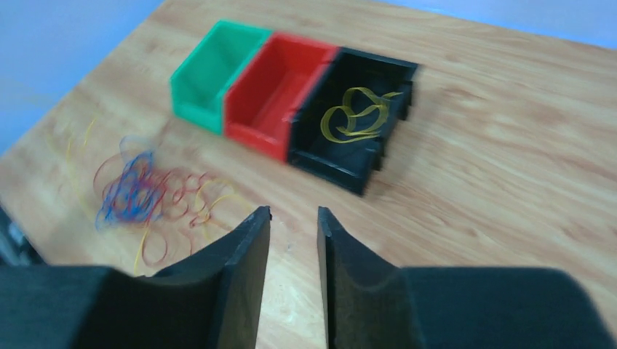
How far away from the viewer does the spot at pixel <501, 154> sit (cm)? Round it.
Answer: Around 40 centimetres.
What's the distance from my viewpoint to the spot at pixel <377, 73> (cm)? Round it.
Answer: About 44 centimetres.
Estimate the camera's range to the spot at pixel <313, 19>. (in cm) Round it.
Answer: Roughly 61 centimetres from the viewpoint.
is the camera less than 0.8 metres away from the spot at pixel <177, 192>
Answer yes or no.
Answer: Yes
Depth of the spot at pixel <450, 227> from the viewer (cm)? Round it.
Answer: It's roughly 37 centimetres from the lens.
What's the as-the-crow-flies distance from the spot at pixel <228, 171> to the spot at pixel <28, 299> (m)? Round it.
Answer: ~0.47 metres
